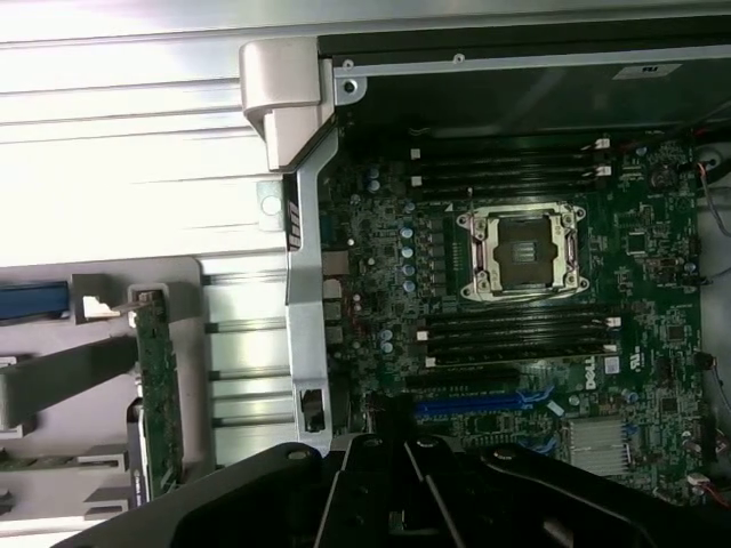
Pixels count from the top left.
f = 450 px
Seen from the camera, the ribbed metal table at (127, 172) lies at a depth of 36.6 centimeters.
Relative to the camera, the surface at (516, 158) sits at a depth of 34.8 centimeters.
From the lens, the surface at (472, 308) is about 35.3 centimeters away.
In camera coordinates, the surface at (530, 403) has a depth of 35.4 centimeters.
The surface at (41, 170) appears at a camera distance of 36.7 centimeters.
